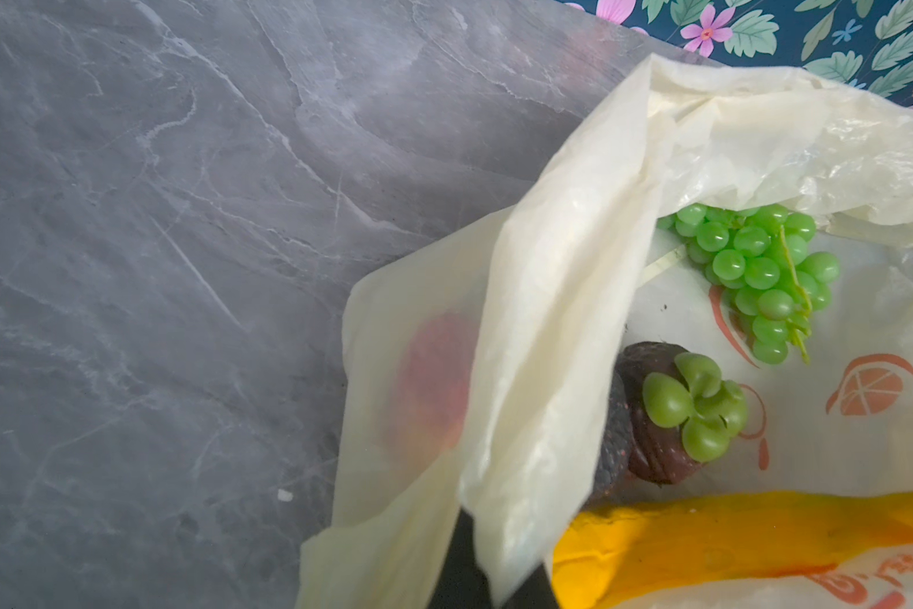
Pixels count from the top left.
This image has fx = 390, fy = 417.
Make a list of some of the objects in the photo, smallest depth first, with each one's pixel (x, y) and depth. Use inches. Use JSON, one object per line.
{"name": "green grape bunch", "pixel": [708, 411], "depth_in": 6.7}
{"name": "green grape bunch", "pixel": [774, 284], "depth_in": 9.5}

